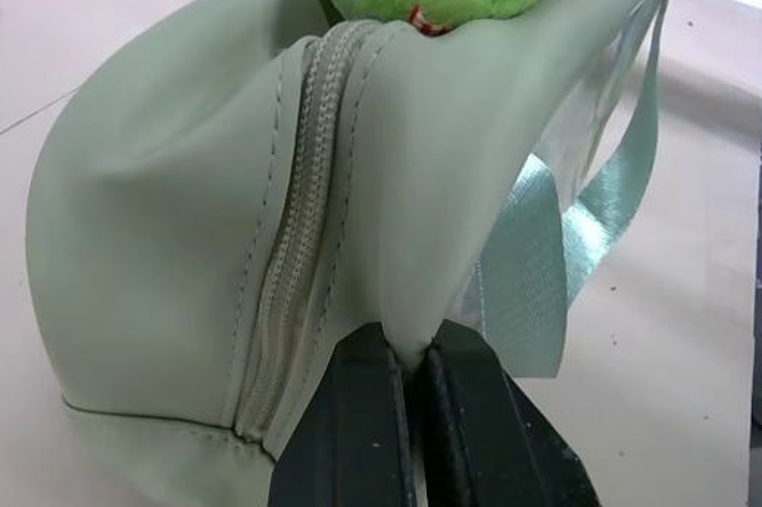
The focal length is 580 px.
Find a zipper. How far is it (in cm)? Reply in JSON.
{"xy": [328, 56], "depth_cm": 9.5}
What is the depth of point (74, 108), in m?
0.107
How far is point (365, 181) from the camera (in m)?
0.095
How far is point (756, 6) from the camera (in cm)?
54.3
